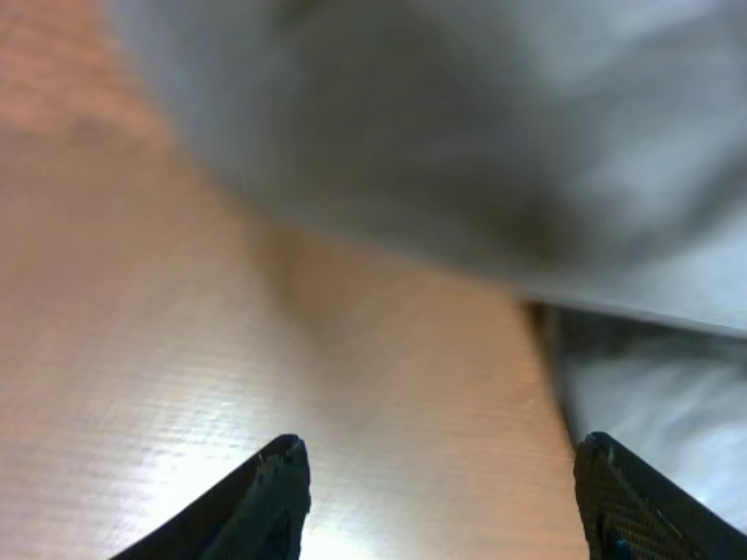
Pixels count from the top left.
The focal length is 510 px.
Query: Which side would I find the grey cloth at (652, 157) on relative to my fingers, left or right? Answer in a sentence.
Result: To center on the grey cloth at (652, 157), the arm must translate right.
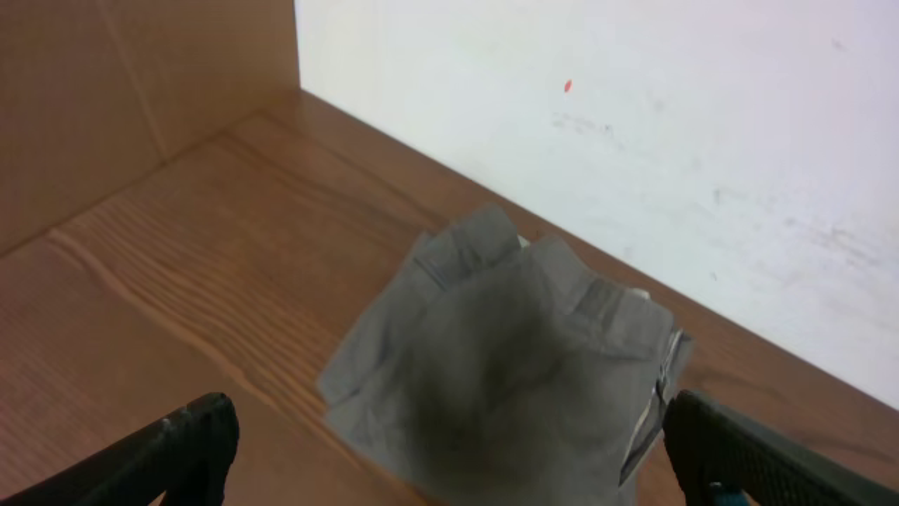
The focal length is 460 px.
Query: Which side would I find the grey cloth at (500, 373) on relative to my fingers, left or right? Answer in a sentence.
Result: To center on the grey cloth at (500, 373), the arm must translate right.
